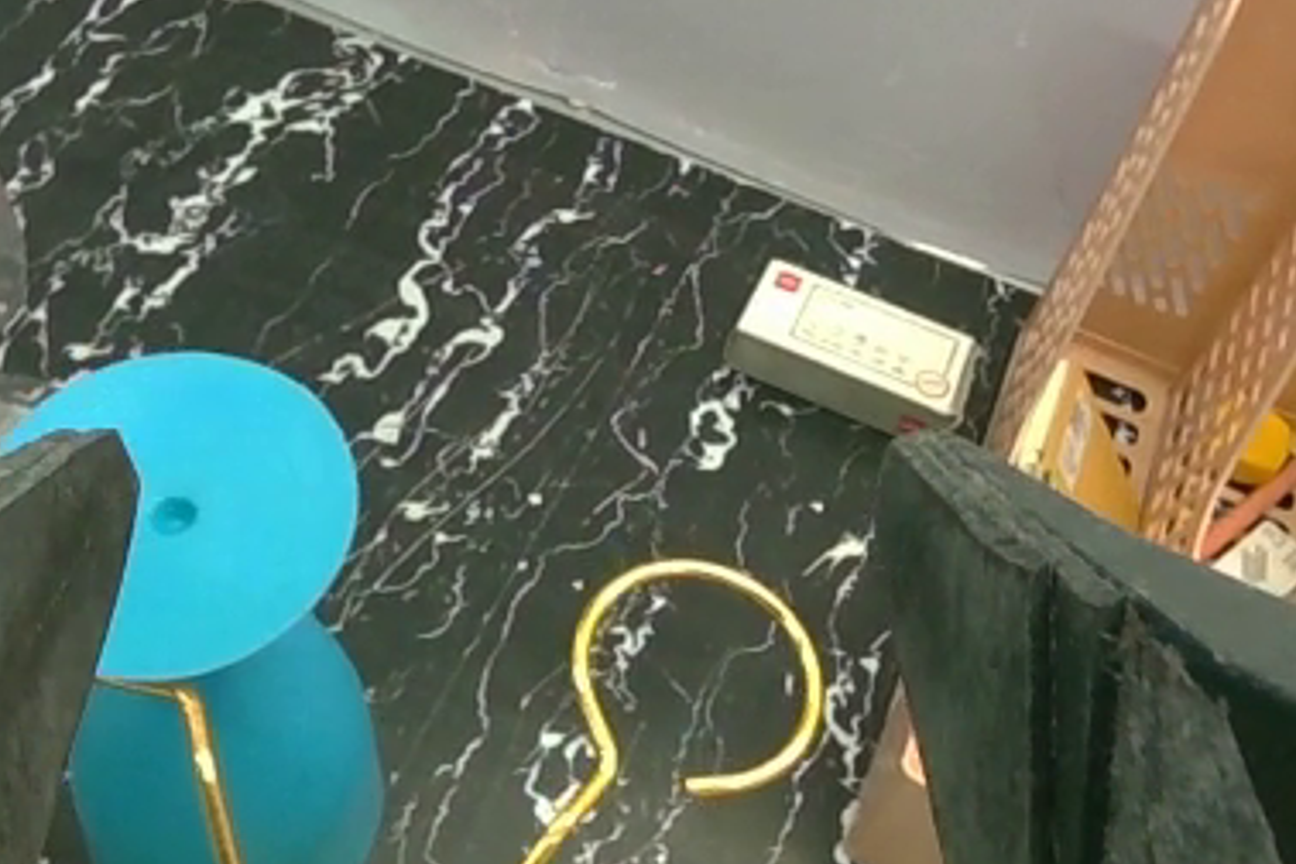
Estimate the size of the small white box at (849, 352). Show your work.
True span ~ 11.4 cm
Edges: (745, 311), (965, 399)
Span in pixels = sqrt((965 - 745)**2 + (399 - 311)**2) = 237 px
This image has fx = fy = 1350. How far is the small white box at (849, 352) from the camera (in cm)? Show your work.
Distance = focal length * true span / span in pixels = 1350 * 11.4 / 237 = 64.9 cm
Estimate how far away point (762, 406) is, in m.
0.682
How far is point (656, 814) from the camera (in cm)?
54.2
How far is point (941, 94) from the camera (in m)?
0.736
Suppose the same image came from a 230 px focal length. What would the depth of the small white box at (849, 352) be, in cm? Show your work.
Distance = focal length * true span / span in pixels = 230 * 11.4 / 237 = 11.1 cm
